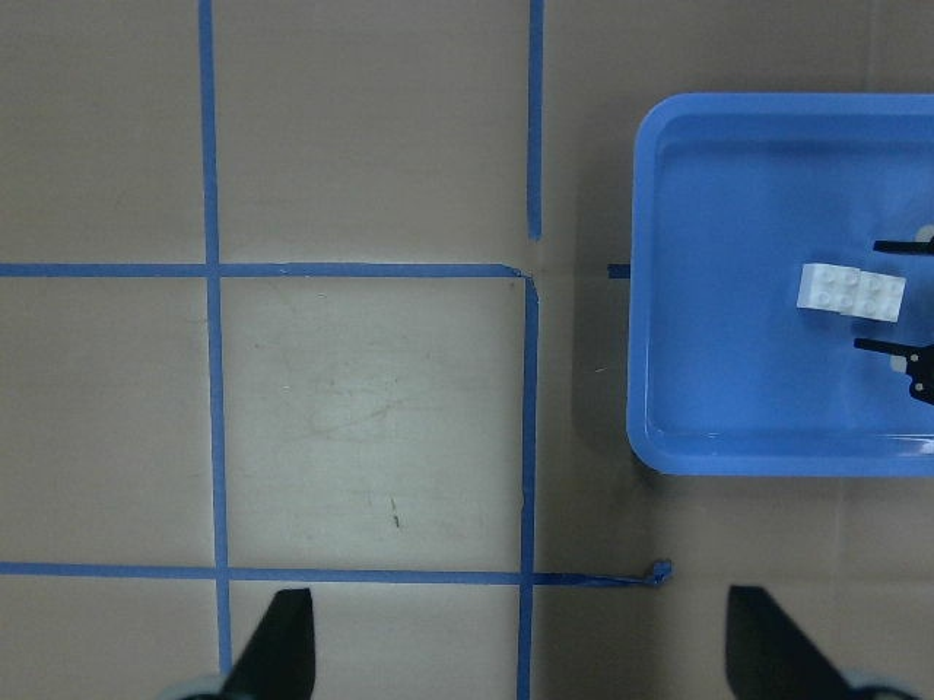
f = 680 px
[request] Is the tray at pixel (699, 290) leftwards compared to the claw?
[A] Yes [B] No
[reply] [B] No
[request] To center the gripper's aim on the tray at pixel (699, 290), which vertical direction in the camera picture?
[A] down [B] up
[reply] [B] up
[request] Determine the axial distance between the fingertips and the tray at pixel (699, 290).
[A] 251 mm [B] 353 mm
[reply] [B] 353 mm
